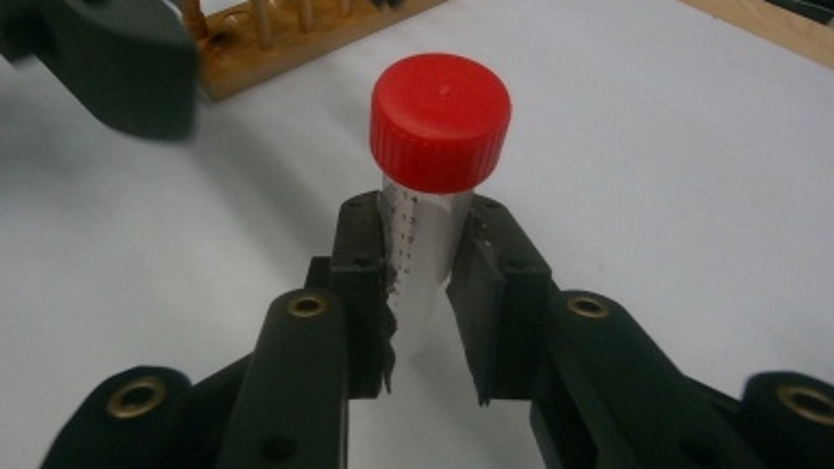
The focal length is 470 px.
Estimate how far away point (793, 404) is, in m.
0.055
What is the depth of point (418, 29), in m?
0.334
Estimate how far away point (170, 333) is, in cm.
20.1
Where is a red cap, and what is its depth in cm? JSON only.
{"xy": [441, 100], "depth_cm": 6.3}
